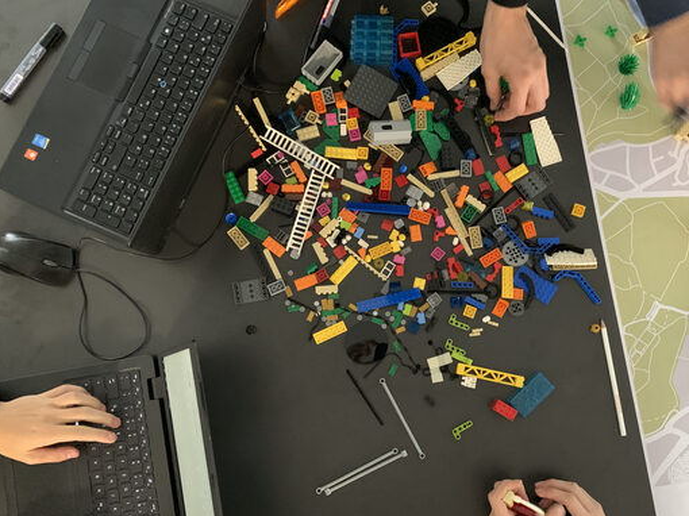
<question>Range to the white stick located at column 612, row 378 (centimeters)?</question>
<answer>~75.2 centimeters</answer>
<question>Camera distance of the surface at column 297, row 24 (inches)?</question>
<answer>~30.5 inches</answer>
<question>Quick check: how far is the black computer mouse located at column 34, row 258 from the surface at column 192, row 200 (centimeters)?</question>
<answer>~17.0 centimeters</answer>
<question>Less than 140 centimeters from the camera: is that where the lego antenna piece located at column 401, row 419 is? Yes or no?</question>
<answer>yes</answer>
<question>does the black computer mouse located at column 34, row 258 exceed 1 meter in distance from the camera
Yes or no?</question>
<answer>no</answer>
